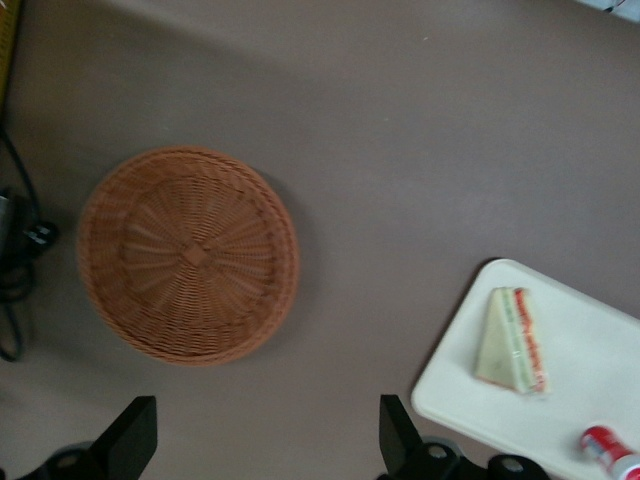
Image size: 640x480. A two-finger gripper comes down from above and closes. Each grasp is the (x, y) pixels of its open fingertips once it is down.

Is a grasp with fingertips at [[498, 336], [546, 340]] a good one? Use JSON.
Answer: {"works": true}

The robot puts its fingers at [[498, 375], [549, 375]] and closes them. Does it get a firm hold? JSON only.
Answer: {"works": true}

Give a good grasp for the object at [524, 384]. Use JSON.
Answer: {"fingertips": [[492, 374], [555, 375]]}

